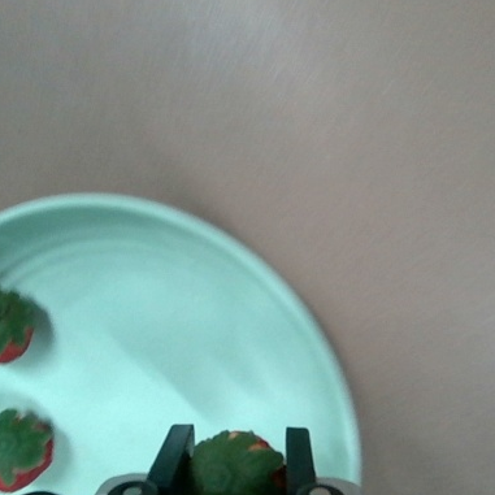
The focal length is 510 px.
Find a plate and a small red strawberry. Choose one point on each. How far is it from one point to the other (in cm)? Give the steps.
Plate: at (169, 325), depth ~ 20.7 cm
Small red strawberry: at (11, 448), depth ~ 20.2 cm
Gap across the image ~ 8.0 cm
Depth gap = 20.7 - 20.2 = 0.5 cm
Total distance = sqrt(gap across the image**2 + depth gap**2) = sqrt(8.0**2 + 0.5**2) = 8.0 cm
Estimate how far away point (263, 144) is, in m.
0.198
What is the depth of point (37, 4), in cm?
20.5
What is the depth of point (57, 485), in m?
0.224
